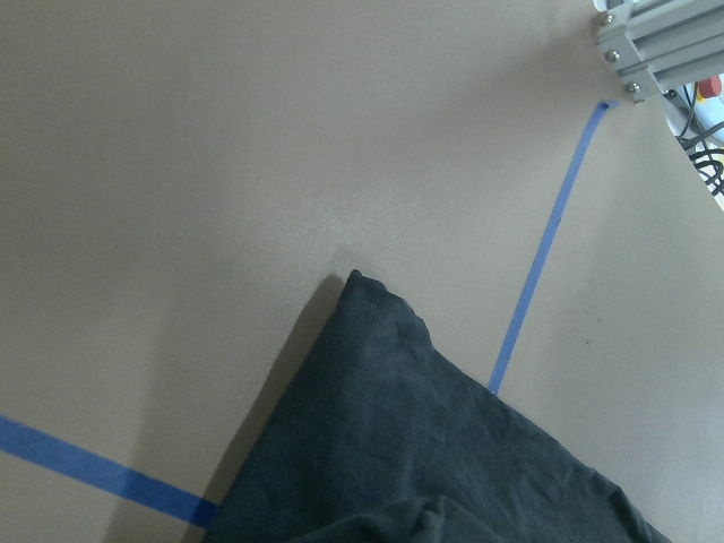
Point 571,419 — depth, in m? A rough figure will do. 0.35m from the camera.
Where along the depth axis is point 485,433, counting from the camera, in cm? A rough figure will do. Estimated at 29cm.
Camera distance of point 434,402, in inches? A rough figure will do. About 11in.
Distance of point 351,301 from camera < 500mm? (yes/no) Yes
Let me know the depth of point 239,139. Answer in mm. Roughly 227mm.
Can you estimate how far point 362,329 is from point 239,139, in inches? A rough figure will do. My estimate is 4in.
